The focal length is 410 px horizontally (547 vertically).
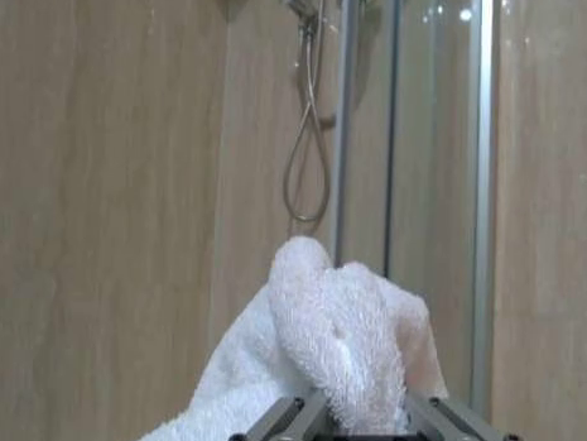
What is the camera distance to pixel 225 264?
1.297m

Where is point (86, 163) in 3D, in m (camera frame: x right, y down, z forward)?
(-0.511, -0.104, 1.090)

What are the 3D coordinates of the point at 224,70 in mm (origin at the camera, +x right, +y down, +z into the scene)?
(-223, -368, 1405)

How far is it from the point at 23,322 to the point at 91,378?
180 mm

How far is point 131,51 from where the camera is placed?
1.190 meters

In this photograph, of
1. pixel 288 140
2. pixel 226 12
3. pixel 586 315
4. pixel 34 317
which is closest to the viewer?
pixel 586 315

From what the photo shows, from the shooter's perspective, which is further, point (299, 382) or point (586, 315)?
point (586, 315)

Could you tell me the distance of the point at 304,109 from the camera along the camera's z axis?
1.196 metres

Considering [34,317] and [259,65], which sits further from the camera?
[259,65]

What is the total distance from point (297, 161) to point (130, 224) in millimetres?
469

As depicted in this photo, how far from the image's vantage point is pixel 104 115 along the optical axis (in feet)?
3.700

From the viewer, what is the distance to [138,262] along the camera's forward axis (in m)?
1.164

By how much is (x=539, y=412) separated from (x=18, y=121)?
118.7 centimetres

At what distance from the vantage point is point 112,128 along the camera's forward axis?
114.1 cm

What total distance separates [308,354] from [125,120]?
1104 mm

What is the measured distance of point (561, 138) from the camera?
2.371ft

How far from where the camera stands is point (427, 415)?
14.9cm

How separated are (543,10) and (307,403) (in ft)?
2.798

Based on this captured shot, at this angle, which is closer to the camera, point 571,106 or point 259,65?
point 571,106

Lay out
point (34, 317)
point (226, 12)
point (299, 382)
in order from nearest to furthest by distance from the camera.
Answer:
point (299, 382) → point (34, 317) → point (226, 12)

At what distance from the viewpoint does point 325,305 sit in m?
0.207

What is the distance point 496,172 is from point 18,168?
103.6cm

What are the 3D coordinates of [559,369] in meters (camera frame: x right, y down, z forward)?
(0.485, 0.203, 0.684)
